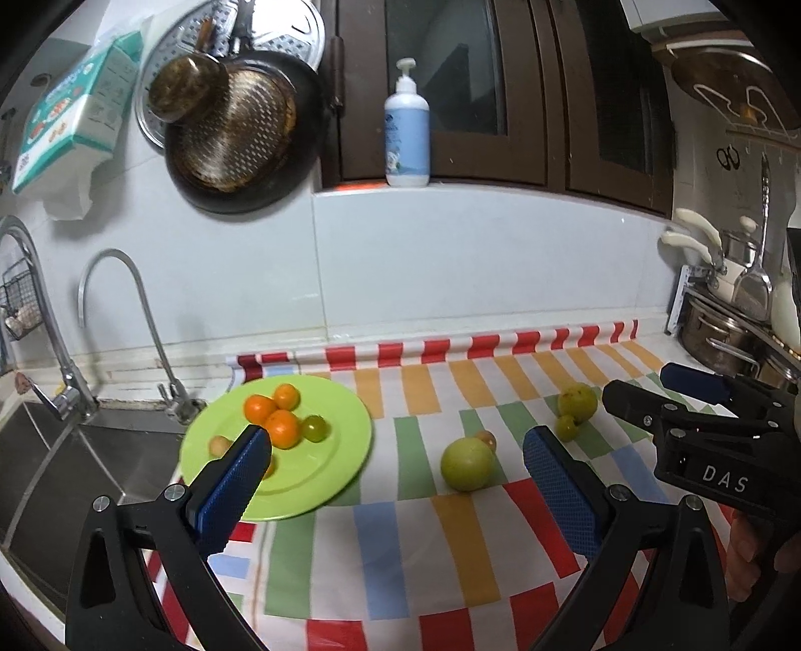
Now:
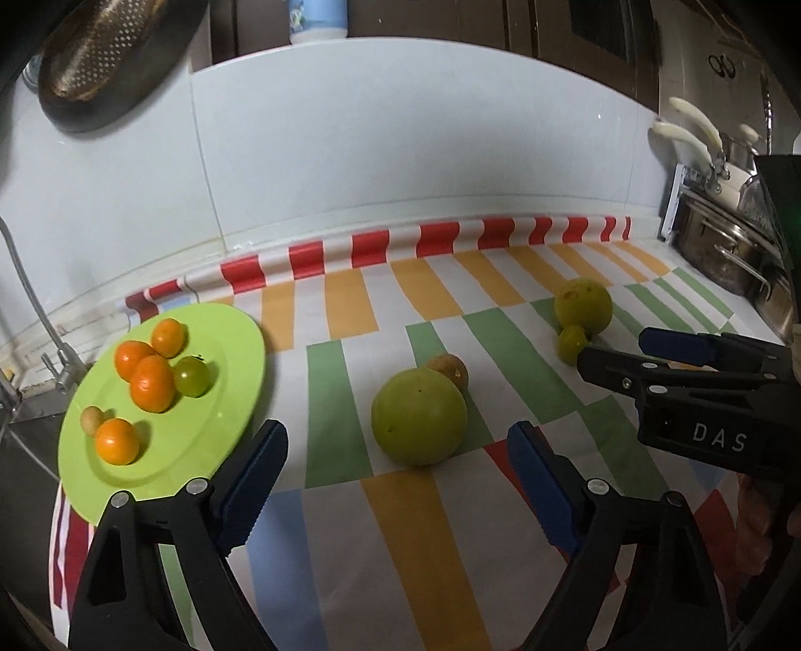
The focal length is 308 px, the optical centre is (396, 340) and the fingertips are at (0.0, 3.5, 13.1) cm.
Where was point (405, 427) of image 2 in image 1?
[459, 468]
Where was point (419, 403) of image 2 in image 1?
[468, 455]
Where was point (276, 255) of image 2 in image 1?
[368, 349]
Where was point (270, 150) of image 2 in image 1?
[371, 270]
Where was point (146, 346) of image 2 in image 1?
[270, 400]
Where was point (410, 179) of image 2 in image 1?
[468, 300]
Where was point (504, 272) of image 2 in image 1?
[528, 373]
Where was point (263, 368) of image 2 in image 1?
[370, 429]
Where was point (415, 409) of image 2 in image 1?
[465, 458]
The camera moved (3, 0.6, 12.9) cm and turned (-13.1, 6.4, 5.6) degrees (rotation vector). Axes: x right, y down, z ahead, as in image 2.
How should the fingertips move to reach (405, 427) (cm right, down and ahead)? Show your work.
Match in image 1: (459, 468)
Lens distortion: too large to triangulate
Estimated depth ≈ 13.4 cm
Right of the camera = (x - centre x) * depth / focal length = (405 - 396) * 13.4 / 308 = 0.4 cm
Down from the camera = (y - centre y) * depth / focal length = (427 - 340) * 13.4 / 308 = 3.8 cm
From the fingertips = (right, down, depth) - fingertips = (0.4, 3.8, 13.4) - (0.0, 3.5, 13.1) = (0.4, 0.3, 0.3) cm
Between the fingers? yes
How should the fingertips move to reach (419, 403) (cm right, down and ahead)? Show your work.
Match in image 1: (468, 455)
Lens distortion: too large to triangulate
Estimated depth ≈ 13.5 cm
Right of the camera = (x - centre x) * depth / focal length = (419 - 396) * 13.5 / 308 = 1.0 cm
Down from the camera = (y - centre y) * depth / focal length = (403 - 340) * 13.5 / 308 = 2.8 cm
From the fingertips = (right, down, depth) - fingertips = (1.0, 2.8, 13.5) - (0.0, 3.5, 13.1) = (1.0, -0.7, 0.4) cm
Between the fingers? maybe
